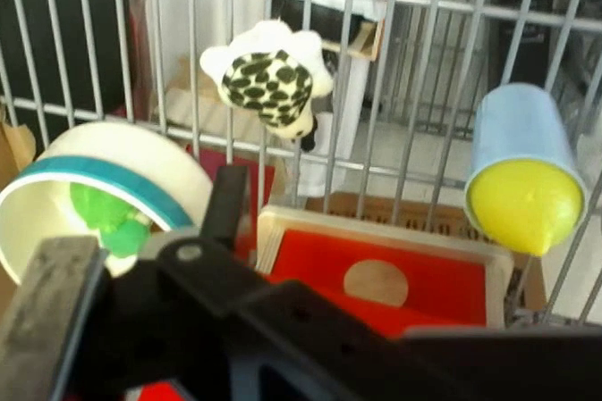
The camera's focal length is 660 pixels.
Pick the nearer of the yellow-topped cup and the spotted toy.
yellow-topped cup

